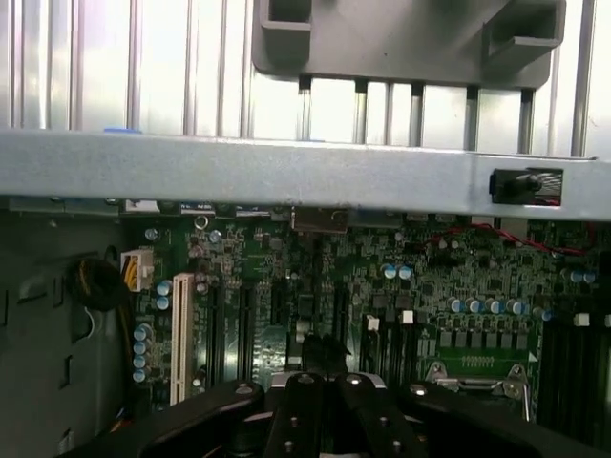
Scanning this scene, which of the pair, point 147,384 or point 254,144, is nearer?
point 254,144

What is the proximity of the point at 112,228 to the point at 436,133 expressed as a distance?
0.740 feet

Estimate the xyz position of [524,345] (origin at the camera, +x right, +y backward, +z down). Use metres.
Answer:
(0.146, -0.247, 0.075)

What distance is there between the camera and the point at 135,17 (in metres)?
0.26

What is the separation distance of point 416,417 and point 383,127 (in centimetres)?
21.1

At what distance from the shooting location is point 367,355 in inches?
9.80

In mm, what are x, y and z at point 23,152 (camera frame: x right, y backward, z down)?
(-71, -94, -20)

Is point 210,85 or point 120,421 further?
point 210,85

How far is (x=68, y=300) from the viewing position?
0.19 metres

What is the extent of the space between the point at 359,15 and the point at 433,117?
8.7 centimetres

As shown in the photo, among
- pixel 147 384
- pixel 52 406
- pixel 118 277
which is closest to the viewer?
pixel 52 406

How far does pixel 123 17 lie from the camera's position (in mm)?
255

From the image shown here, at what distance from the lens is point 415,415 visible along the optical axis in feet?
0.32

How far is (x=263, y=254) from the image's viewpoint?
0.25m

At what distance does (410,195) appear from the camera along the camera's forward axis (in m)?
0.10

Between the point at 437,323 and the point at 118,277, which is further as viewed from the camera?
the point at 437,323

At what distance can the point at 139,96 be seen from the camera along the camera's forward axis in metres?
0.26

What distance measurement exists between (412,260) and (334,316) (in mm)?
64

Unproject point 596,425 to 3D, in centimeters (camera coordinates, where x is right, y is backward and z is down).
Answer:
(20.0, -25.5, 13.1)

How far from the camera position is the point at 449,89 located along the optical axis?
26.6 centimetres

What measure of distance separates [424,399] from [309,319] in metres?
0.15

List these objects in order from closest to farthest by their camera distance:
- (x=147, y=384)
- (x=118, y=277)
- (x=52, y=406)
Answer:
1. (x=52, y=406)
2. (x=118, y=277)
3. (x=147, y=384)
